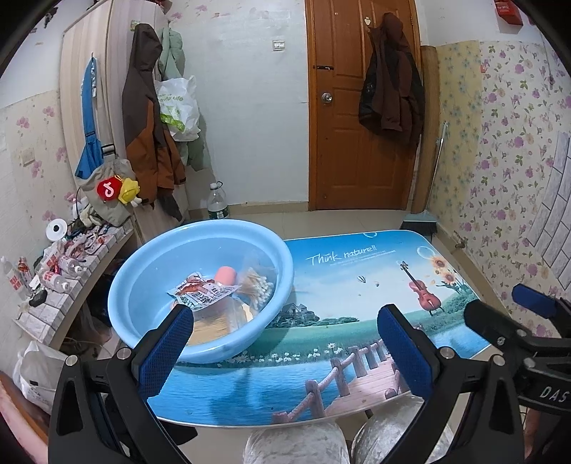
Operator: Tell me how far into the scene the surface at column 181, row 287 sits, measured from the camera. In cm, please.
Robot: roughly 33.1 centimetres
Operator: camera to the surface at column 450, row 304 distance pls
In cm, please.
Robot: roughly 29.7 centimetres
Operator: Of the surface at column 387, row 201 and the surface at column 266, row 355, which one is farther from the camera?
Robot: the surface at column 387, row 201
Operator: How far from the camera would you say the surface at column 171, row 208 is? In cm, please.
Robot: roughly 130.0 centimetres
